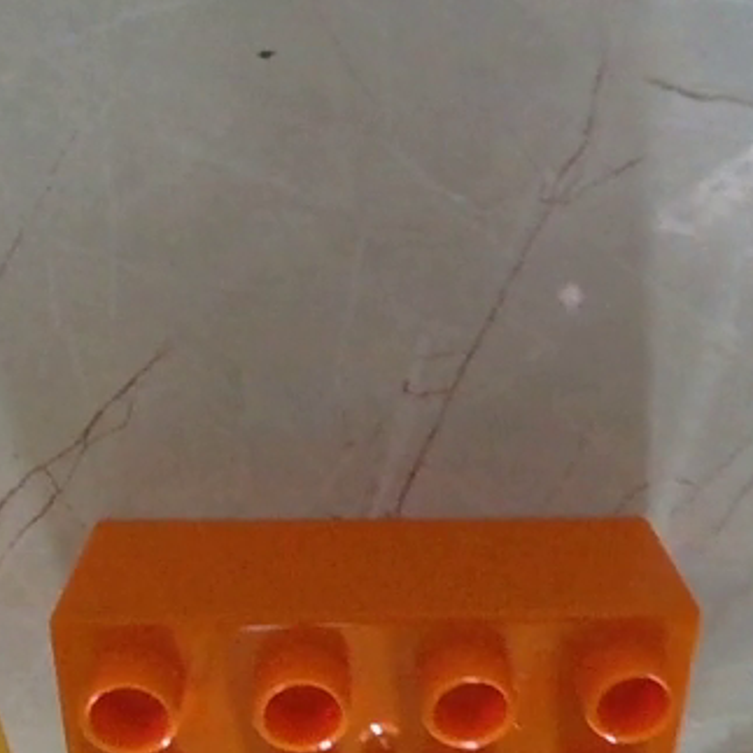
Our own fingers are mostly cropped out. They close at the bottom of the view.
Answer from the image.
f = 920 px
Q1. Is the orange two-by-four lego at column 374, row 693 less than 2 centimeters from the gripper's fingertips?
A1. yep

